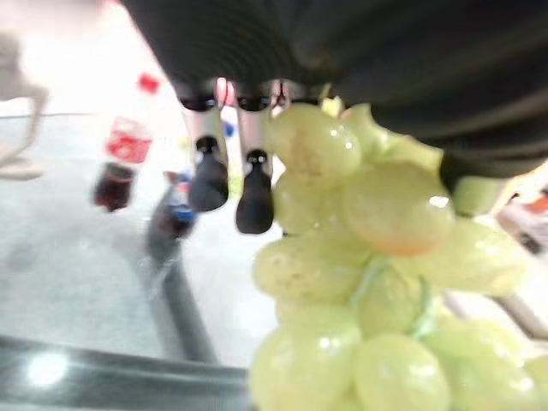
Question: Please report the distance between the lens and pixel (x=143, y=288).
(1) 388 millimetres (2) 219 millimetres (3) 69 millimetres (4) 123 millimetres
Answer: 1

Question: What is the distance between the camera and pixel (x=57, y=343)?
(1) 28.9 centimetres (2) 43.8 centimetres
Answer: 1

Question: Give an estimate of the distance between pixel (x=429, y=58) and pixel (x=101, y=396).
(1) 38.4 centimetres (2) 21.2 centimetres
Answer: 1

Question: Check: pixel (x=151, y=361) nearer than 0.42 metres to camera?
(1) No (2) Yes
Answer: 2

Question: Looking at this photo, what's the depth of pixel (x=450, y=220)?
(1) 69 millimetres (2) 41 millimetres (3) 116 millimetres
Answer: 1

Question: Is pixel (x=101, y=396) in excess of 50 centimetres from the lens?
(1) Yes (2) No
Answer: 2

